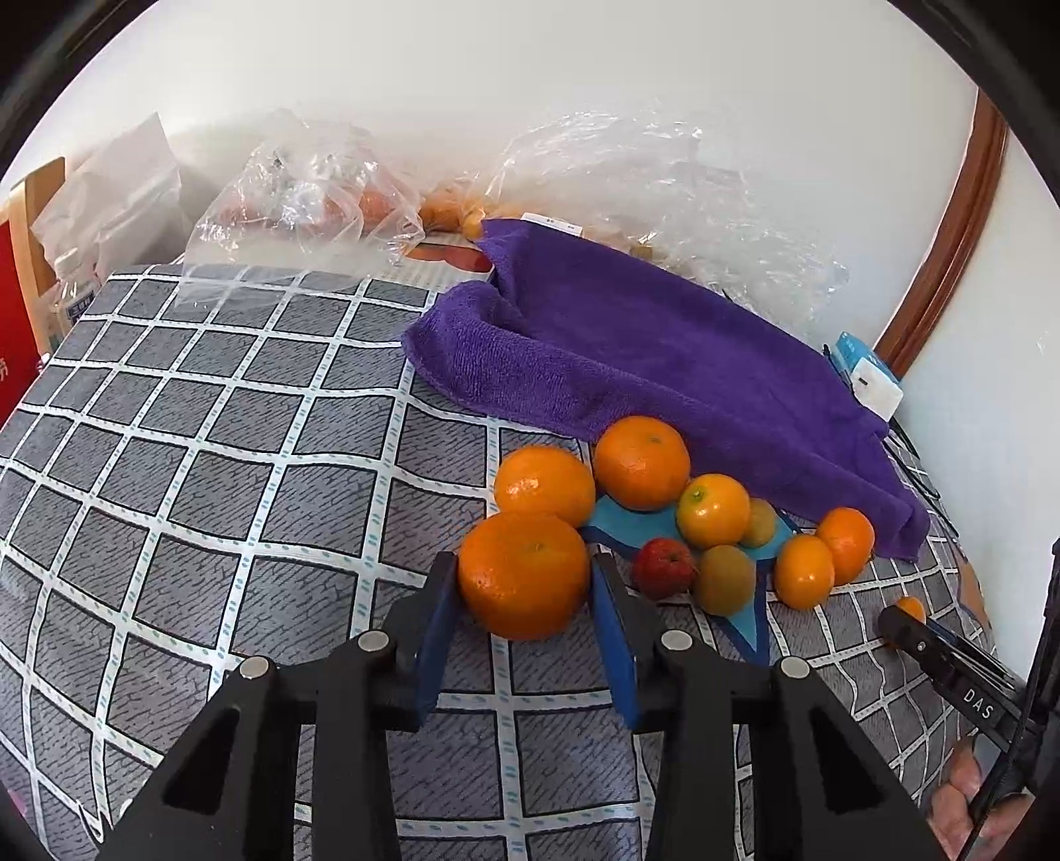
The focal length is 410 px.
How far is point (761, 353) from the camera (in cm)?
32.4
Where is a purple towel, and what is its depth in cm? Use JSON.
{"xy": [583, 336], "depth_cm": 24.6}
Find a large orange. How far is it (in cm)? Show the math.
Location: (524, 566)
Endpoints: (458, 575), (589, 575)
Span in pixels = 589 - 458 = 131 px
True span ≈ 3.5 cm
Depth = focal length · true span / span in pixels = 410 · 3.5 / 131 = 11.0 cm
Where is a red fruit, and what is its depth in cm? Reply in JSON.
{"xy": [664, 569], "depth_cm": 13.3}
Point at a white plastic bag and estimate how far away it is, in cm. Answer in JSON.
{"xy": [315, 199], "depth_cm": 22.1}
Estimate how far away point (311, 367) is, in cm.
16.9
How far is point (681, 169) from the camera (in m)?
0.329
